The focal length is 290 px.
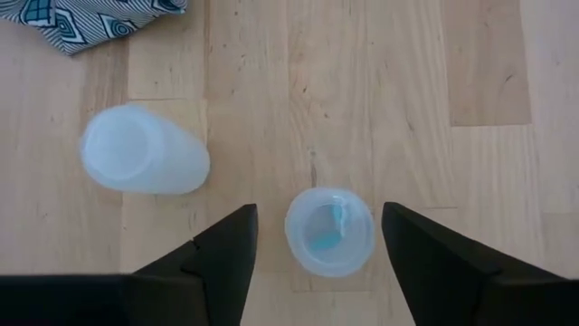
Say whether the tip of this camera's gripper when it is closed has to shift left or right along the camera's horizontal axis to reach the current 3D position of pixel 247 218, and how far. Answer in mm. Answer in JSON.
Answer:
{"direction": "left", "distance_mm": 24}

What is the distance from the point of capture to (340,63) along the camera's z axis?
0.169 m

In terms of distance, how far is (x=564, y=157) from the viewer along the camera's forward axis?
0.164m

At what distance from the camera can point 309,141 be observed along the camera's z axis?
6.46 inches

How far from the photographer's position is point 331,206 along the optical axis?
140 millimetres

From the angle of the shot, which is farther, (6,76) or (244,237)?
(6,76)

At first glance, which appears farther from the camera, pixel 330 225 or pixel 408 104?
pixel 408 104

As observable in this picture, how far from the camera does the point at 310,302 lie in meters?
0.155

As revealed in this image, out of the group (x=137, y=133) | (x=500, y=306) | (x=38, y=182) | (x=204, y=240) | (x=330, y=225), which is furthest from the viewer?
(x=38, y=182)

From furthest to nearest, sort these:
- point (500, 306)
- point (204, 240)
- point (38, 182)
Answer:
point (38, 182), point (204, 240), point (500, 306)

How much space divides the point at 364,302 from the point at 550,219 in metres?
0.113

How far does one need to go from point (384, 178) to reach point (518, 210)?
77mm

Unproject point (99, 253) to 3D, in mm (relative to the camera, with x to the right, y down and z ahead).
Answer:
(-104, 47, 157)

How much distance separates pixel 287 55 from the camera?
0.556 feet

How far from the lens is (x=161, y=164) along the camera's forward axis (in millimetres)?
109

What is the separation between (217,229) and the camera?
8.0 cm

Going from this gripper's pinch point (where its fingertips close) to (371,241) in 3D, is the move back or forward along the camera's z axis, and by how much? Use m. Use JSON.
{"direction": "forward", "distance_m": 0.044}

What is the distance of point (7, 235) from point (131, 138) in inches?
4.71

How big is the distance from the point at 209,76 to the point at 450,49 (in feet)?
0.464

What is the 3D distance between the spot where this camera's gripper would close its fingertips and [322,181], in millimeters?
54

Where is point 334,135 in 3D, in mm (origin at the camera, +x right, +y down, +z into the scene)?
(24, -17, 164)

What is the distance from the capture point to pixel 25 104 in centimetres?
16.5

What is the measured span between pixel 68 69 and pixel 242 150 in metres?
0.113

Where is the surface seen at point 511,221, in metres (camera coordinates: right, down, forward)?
(0.122, 0.031, 0.160)

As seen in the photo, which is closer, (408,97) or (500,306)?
(500,306)

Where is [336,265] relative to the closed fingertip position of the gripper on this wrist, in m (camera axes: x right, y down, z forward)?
(0.011, 0.028, 0.027)

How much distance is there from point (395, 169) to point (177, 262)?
131mm
